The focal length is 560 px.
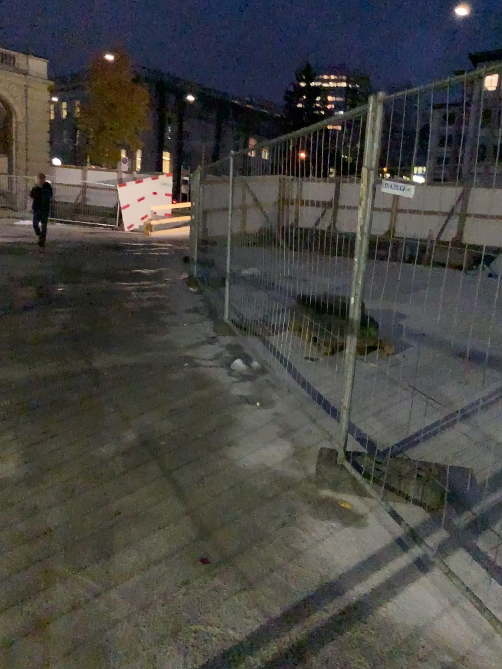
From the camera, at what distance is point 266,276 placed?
481 centimetres

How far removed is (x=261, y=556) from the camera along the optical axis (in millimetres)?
2401

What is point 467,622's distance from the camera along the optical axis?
2068mm

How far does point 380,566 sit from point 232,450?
1.23m

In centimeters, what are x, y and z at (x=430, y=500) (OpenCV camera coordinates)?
(89, 83, 281)

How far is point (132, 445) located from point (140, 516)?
76cm

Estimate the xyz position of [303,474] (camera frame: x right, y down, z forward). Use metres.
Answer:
(0.29, 0.78, 3.13)

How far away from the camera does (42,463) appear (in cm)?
308

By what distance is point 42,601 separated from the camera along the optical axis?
6.80ft

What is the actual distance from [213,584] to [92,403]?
2065mm

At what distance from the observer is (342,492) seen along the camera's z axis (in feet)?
9.62

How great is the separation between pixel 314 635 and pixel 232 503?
2.91 ft

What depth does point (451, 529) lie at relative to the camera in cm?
260

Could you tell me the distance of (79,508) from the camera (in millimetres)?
2663

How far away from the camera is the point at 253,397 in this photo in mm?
4234

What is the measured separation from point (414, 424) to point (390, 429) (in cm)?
20

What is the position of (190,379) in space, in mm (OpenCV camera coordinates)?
(-492, 365, 4535)

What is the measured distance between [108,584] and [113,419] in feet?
5.36
